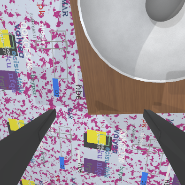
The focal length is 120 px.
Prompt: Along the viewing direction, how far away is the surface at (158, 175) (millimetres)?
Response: That's 251 millimetres.

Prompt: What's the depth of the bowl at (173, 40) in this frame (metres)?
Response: I'd estimate 0.163 metres.

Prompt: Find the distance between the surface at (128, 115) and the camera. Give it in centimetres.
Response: Somewhere near 22.4 centimetres.

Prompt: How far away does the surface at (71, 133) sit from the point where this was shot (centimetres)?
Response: I'd say 27.0 centimetres.

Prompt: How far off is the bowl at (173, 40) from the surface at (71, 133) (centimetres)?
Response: Roughly 24.9 centimetres in a straight line.

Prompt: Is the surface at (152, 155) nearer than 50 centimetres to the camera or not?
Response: Yes

